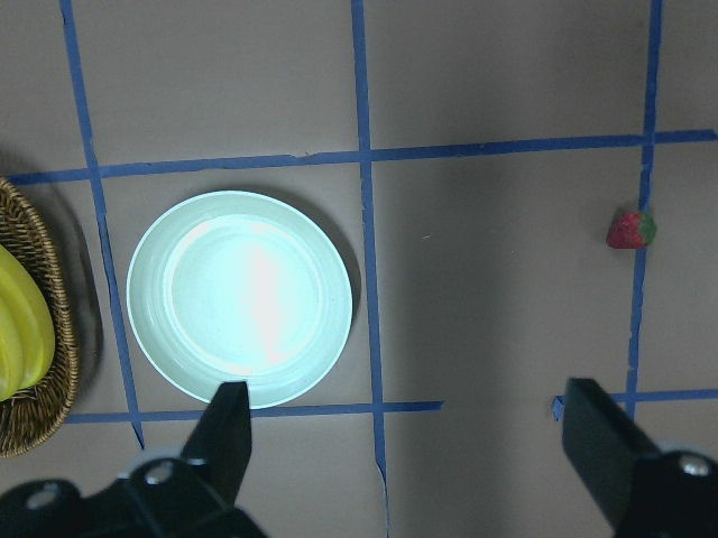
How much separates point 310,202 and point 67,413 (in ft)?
0.95

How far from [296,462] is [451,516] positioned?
0.542ft

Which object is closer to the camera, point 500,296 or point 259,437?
point 500,296

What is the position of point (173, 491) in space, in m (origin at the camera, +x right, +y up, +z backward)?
(-0.035, -0.041, -0.094)

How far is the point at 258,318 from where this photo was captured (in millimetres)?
477

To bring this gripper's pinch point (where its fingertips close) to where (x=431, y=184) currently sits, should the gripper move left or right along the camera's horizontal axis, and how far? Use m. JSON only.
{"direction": "right", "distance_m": 0.043}

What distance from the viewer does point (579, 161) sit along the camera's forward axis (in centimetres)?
44.3

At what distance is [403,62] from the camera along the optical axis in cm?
42.7

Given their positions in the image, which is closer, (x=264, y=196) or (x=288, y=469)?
(x=264, y=196)

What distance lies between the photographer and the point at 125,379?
0.50 metres

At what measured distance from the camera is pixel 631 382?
0.49 meters

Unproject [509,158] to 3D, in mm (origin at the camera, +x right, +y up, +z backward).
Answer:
(120, 92, -443)

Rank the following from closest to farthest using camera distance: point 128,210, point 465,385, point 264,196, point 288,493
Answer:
point 264,196 < point 128,210 < point 465,385 < point 288,493

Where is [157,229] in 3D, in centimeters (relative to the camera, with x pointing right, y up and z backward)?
(-17.8, 3.2, -44.5)

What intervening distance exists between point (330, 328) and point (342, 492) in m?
0.18

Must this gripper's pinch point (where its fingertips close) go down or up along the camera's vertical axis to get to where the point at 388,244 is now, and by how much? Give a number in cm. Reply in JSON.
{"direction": "up", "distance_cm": 5.8}

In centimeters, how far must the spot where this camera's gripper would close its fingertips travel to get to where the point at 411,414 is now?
35.9

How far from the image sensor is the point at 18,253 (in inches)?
18.37

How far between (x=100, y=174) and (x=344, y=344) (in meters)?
0.26

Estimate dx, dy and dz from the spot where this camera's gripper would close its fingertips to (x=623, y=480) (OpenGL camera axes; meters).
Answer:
(0.043, -0.007, 0.048)

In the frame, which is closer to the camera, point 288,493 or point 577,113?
point 577,113

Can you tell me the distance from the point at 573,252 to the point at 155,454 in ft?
1.45

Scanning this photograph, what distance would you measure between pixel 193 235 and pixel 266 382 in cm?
15.0

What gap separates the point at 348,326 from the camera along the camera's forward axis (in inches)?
18.19

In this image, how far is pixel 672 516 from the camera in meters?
0.08

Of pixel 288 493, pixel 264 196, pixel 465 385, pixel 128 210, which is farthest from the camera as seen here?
pixel 288 493

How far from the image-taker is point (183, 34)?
0.43m
